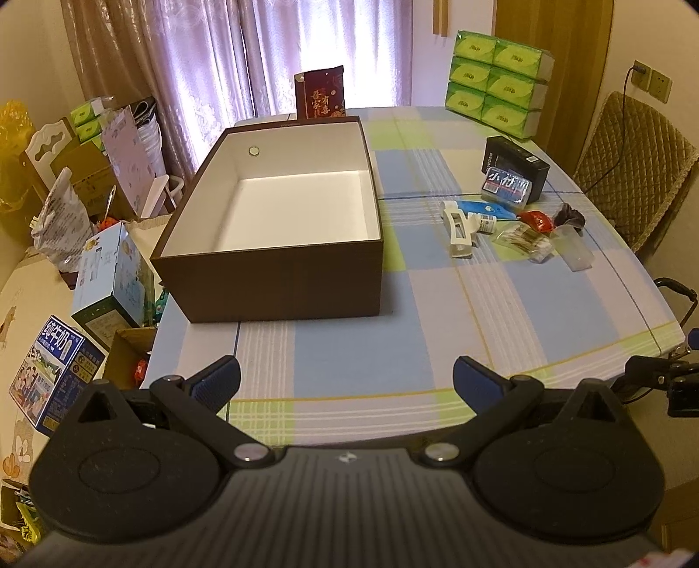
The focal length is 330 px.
**quick q: the brown box near column 279, row 271 farther from cam than the spot at pixel column 503, row 228? Yes or no?**
No

**What's the distance to the spot at pixel column 346, row 229 from the camera position? (in centimetres) No need to be exact.**
~47 centimeters

**camera to the spot at pixel column 256, row 387 longer than camera to the spot at pixel column 150, row 306? Yes or no?**
No

**depth check: the spot at pixel column 385, row 119 beyond the spot at pixel column 417, row 186? Yes or no?**
Yes

**Checking: how far is the spot at pixel column 132, row 216 from my camera right now? (in centimetres) No need to be exact.**
~101 centimeters

